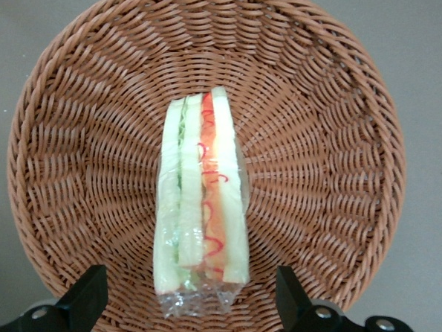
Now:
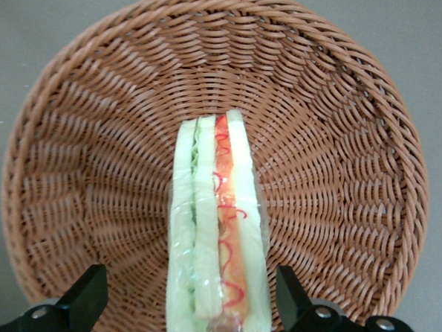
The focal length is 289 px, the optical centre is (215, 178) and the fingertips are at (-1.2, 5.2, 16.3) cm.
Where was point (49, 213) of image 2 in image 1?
[52, 191]
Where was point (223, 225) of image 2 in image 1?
[207, 189]
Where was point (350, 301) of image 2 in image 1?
[336, 265]
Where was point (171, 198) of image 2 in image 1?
[160, 168]
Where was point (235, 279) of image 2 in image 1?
[215, 233]
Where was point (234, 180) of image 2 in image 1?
[216, 148]
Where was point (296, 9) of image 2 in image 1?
out of view
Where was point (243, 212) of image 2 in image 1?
[224, 176]
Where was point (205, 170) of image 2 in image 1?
[191, 141]
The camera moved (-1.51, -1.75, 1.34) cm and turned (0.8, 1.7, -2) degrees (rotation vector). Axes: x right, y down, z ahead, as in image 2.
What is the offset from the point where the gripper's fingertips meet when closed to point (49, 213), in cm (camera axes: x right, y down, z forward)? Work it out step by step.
Same point in image 1: (52, 191)
Lens distortion: small
Without the rotation = (52, 191) rotated by (-0.8, -1.7, 2) degrees = (40, 189)
Parallax in y = 189 - 213 = -24 px
Pixels from centre = 189 - 178 = 11 px
Depth = (focal length * move down - pixels from centre * move ahead) / parallax = (289 * (-1.75) - 11 * 1.34) / (-24) = (-505.75 - 14.74) / (-24) = -520.49 / (-24) = 21.7 cm
Right of the camera ≈ -12.6 cm
Down from the camera ≈ 2.7 cm
From the fingertips = (right, down, depth) - fingertips = (-12.6, 2.7, 21.7) - (-1.2, 5.2, 16.3) = (-11.4, -2.5, 5.4) cm
Between the fingers? no
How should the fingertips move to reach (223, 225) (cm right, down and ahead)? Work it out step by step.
Same point in image 1: (207, 189)
Lens distortion: small
Without the rotation = (207, 189) rotated by (-0.8, -1.7, 2) degrees = (198, 193)
Parallax in y = 193 - 225 = -32 px
Pixels from centre = 193 - 178 = 15 px
Depth = (focal length * move down - pixels from centre * move ahead) / parallax = (289 * (-1.75) - 15 * 1.34) / (-32) = (-505.75 - 20.1) / (-32) = -525.85 / (-32) = 16.4 cm
Right of the camera = (x - centre x) * depth / focal length = (223 - 215) * 16.4 / 289 = 0.5 cm
Down from the camera = (y - centre y) * depth / focal length = (225 - 178) * 16.4 / 289 = 2.7 cm
From the fingertips = (right, down, depth) - fingertips = (0.5, 2.7, 16.4) - (-1.2, 5.2, 16.3) = (1.7, -2.5, 0.1) cm
Between the fingers? no
